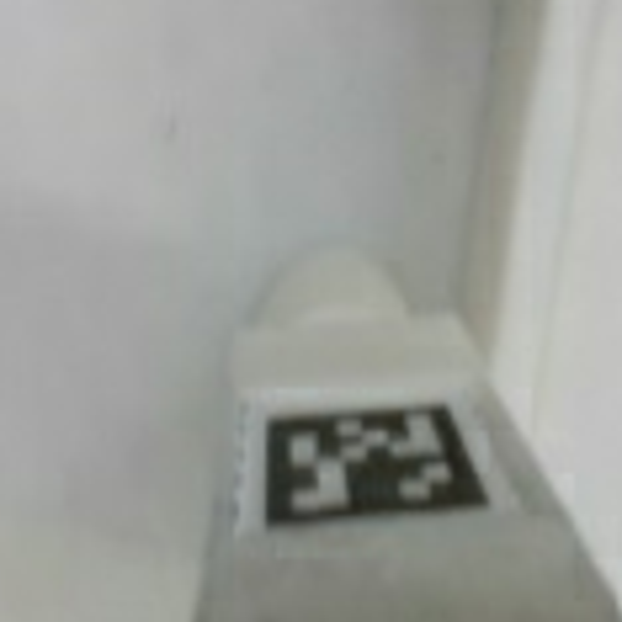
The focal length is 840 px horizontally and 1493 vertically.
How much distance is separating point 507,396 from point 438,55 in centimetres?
3.7

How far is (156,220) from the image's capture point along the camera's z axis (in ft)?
0.471

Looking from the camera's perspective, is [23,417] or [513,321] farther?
[23,417]

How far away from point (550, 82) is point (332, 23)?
0.039 meters

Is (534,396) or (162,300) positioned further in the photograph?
(162,300)

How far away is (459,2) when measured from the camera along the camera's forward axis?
13.9 cm

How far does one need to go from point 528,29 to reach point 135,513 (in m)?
0.081

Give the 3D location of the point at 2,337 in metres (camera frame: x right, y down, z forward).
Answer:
(-0.053, 0.003, 0.146)

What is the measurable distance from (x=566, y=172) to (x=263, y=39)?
0.169ft

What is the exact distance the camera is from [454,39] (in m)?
0.140

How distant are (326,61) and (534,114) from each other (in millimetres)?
38

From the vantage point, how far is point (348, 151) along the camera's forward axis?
0.142 m

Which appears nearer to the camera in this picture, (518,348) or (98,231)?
(518,348)

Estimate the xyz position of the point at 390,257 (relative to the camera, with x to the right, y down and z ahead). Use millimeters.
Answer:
(14, -5, 145)

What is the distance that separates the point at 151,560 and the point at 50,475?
0.020m

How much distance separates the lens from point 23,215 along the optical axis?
0.143m

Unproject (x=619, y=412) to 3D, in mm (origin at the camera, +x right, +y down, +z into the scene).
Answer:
(45, 8, 120)

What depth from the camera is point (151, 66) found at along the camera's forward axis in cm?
14.0

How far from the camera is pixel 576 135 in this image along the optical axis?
4.54 inches

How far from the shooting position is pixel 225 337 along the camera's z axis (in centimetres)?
14.6

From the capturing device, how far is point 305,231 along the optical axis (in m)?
0.144
